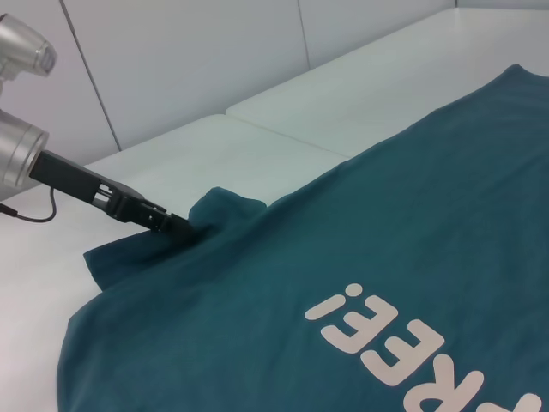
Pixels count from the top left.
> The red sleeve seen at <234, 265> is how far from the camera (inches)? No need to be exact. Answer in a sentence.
I can't tell, because I don't see any red sleeve.
> What's the as-the-crow-flies distance from pixel <479, 33> to the white wall seen at <190, 60> (inches)? No need to be exact. Tell me briefly.
It's about 21 inches.
> Pixel <300, 226> and pixel <441, 48>: which is further from the camera? Tell me briefly.
That would be pixel <441, 48>.
